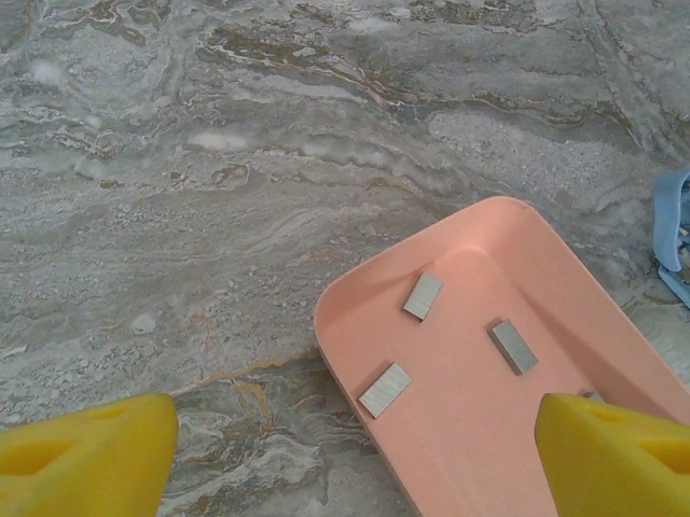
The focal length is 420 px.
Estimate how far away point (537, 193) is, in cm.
27.7
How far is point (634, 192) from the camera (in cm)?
29.2
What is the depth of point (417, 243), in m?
0.203
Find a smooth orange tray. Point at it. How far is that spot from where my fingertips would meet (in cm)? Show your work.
Where the fingertips would meet: at (356, 418), depth: about 9.3 cm
Smooth orange tray: at (454, 438), depth: about 20.3 cm
Forward = object depth - fingertip depth = 20.3 - 9.3 = 11.0 cm
Right of the fingertips: about 4.9 cm
Down from the fingertips: about 5.2 cm
Total distance = sqrt(forward^2 + right^2 + down^2) = sqrt(11.0^2 + 4.9^2 + 5.2^2) = 13.1 cm
